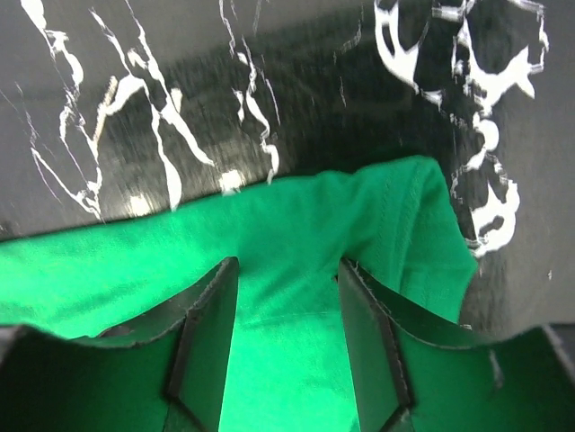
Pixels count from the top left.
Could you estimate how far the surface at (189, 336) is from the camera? Roughly 0.079 meters.
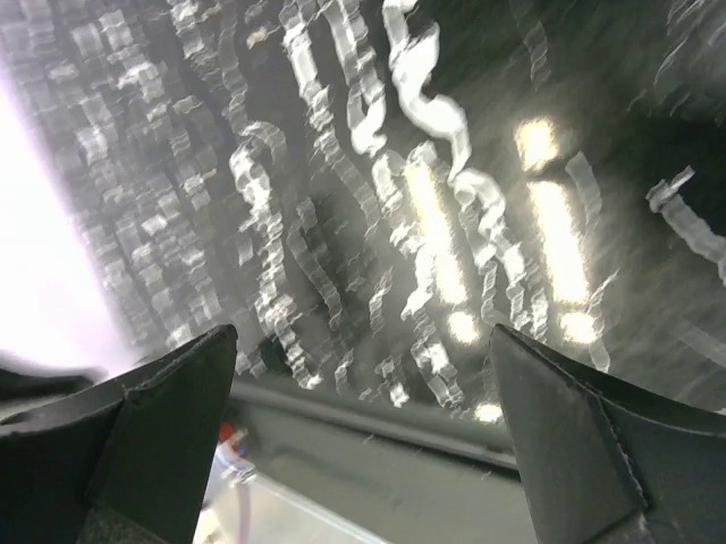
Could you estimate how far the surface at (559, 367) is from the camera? Roughly 0.104 meters.
